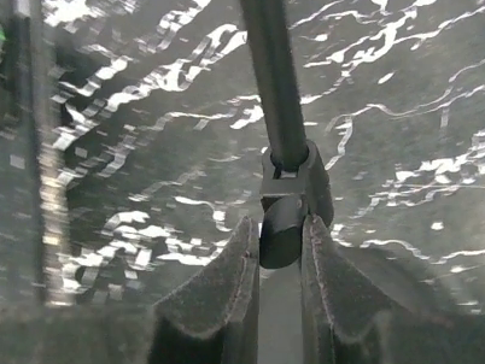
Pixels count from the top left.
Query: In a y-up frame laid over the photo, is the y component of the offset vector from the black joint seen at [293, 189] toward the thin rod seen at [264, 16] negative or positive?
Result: Positive.
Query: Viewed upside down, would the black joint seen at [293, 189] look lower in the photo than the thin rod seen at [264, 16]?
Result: No.
